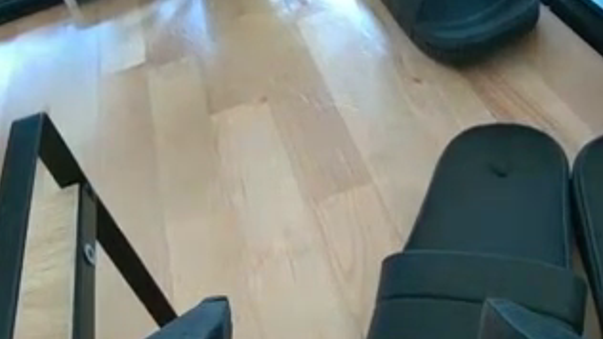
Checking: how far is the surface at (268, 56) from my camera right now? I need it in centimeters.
Approx. 52.1 cm
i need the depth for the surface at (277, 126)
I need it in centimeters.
Approx. 45.4 cm
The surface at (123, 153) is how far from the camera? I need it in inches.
Approx. 18.6 in
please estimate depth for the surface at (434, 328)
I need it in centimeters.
Approx. 24.9 cm
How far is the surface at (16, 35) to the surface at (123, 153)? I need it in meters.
Approx. 0.282 m
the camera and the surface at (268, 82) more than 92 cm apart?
No
